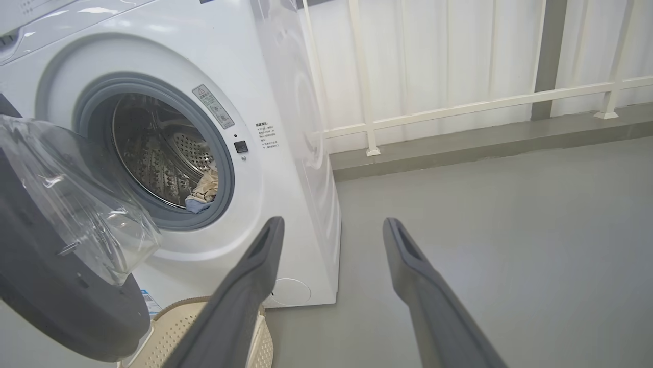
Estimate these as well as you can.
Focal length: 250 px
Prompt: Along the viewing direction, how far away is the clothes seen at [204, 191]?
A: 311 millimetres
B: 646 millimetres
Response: B

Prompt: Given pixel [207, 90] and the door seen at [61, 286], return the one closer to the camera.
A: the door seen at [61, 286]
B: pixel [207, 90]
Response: A

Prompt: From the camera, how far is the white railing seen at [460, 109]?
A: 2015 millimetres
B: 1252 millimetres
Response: B

